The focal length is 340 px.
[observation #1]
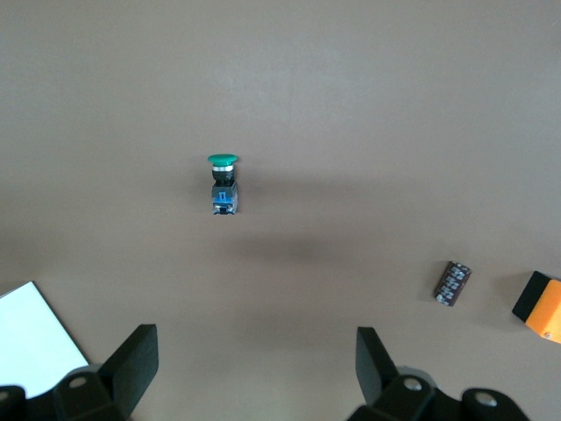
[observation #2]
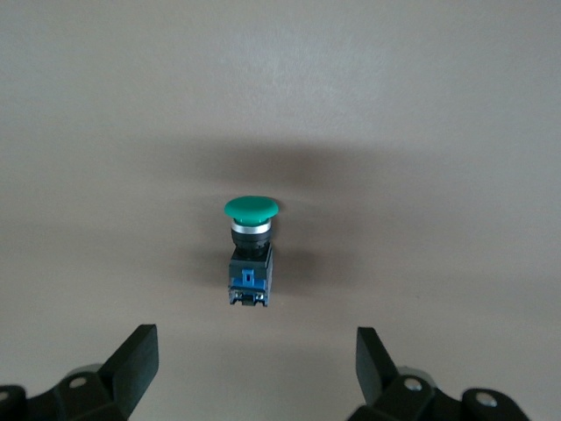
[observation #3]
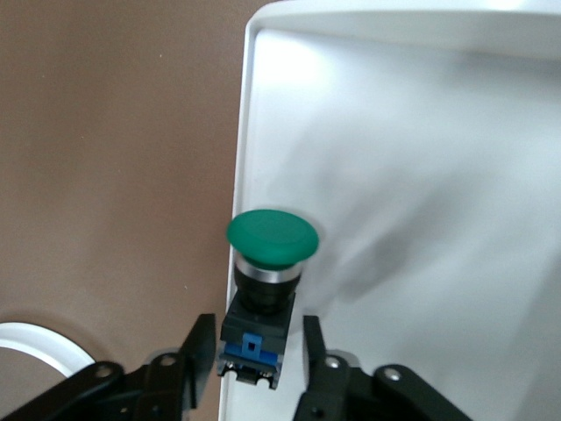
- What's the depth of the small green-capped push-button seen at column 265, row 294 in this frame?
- Roughly 14.2cm from the viewpoint.
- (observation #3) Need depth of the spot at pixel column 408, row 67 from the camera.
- The spot at pixel column 408, row 67 sits about 14.0cm away.
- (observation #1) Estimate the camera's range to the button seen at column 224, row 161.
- I'd estimate 44.0cm.
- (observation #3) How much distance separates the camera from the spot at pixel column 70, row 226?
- It's about 27.8cm away.
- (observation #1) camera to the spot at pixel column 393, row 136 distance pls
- About 46.4cm.
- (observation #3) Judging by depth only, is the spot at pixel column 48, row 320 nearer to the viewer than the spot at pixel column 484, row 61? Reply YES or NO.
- NO
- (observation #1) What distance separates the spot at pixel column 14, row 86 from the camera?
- It's about 45.4cm away.
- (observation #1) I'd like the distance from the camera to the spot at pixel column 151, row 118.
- Depth: 46.3cm.
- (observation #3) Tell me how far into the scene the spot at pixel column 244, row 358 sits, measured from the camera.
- 14.4cm, roughly.
